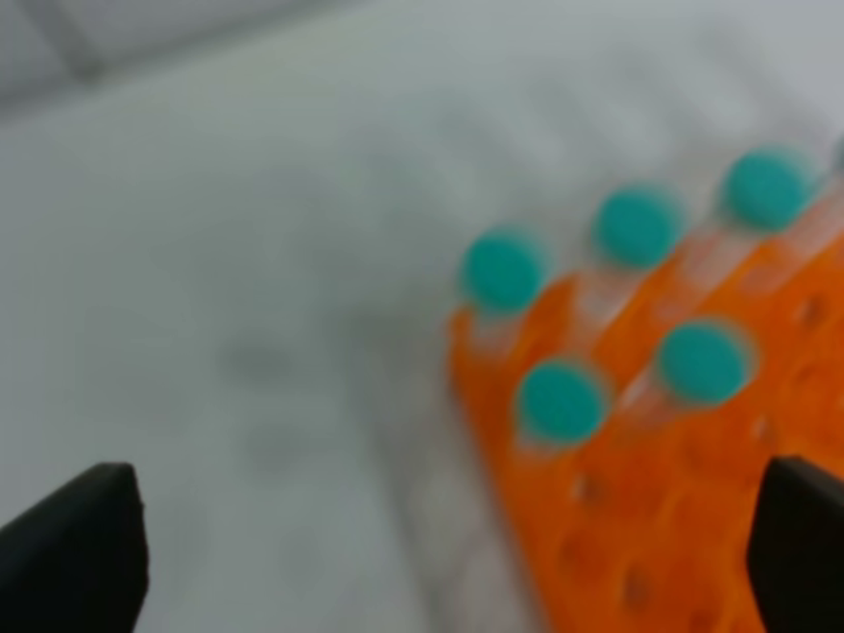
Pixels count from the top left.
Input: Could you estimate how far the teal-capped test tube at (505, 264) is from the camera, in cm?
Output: 21.8 cm.
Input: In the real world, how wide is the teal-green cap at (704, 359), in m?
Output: 0.020 m.
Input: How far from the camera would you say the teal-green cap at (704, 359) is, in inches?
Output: 7.4 in.
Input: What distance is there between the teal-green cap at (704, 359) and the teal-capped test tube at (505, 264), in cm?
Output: 5.8 cm.
